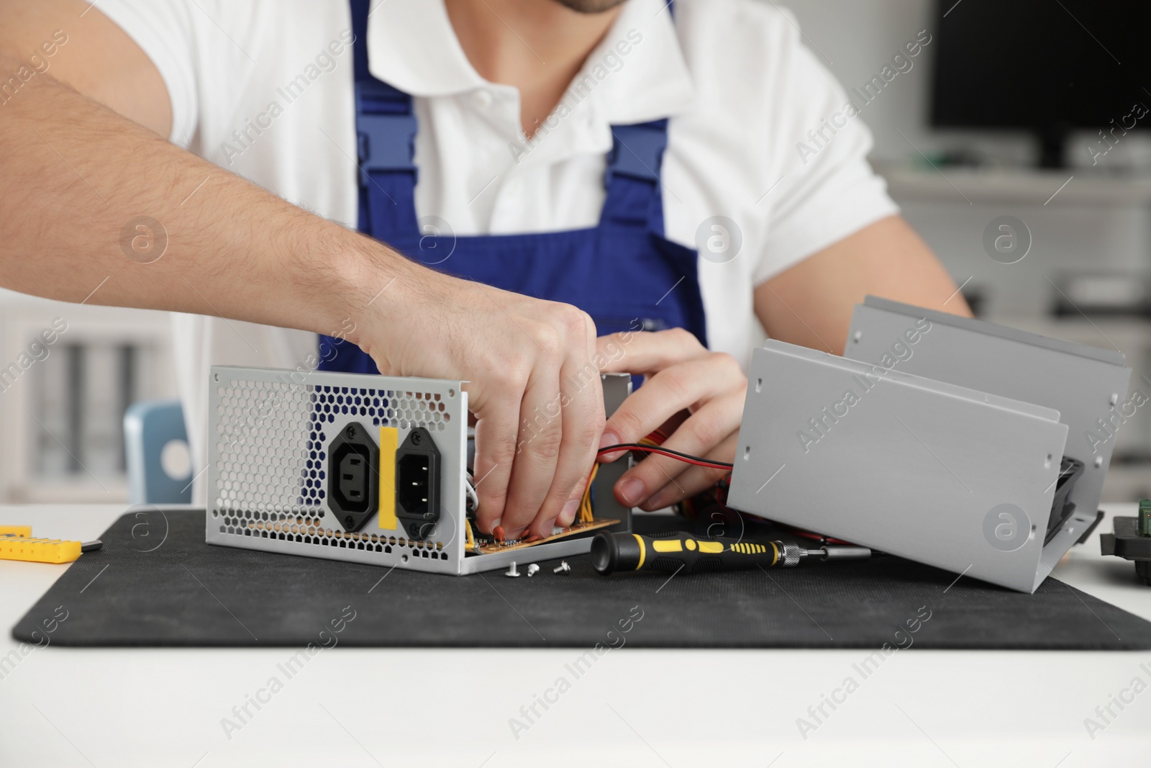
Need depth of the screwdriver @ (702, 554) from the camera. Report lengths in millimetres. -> 672 millimetres or so.
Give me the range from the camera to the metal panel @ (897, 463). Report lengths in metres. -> Approximately 0.659 metres.
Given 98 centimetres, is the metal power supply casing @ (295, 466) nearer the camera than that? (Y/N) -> Y
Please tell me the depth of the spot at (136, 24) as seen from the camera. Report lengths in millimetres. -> Around 974 millimetres.
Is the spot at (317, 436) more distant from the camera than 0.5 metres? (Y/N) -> Y
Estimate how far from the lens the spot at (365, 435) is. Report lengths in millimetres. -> About 674 millimetres.
